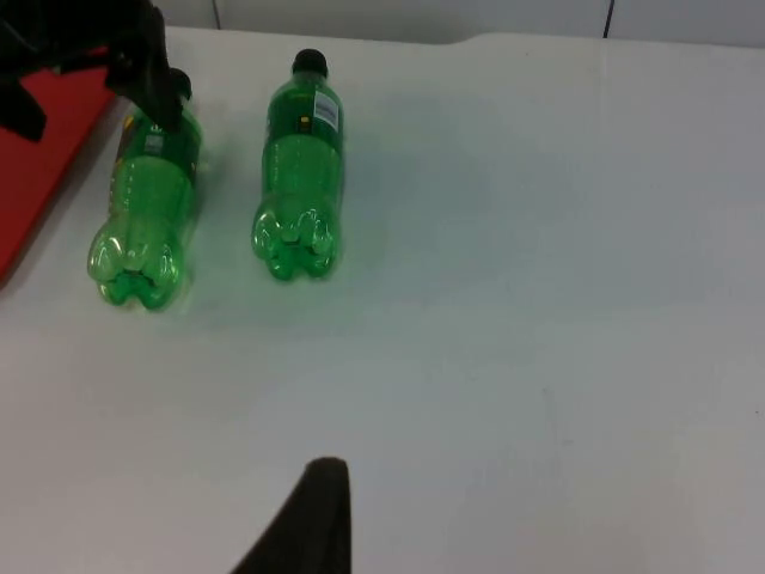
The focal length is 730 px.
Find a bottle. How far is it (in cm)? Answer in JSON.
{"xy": [295, 227], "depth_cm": 48.9}
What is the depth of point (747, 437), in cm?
42.9
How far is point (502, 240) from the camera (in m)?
0.541
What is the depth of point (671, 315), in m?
0.490
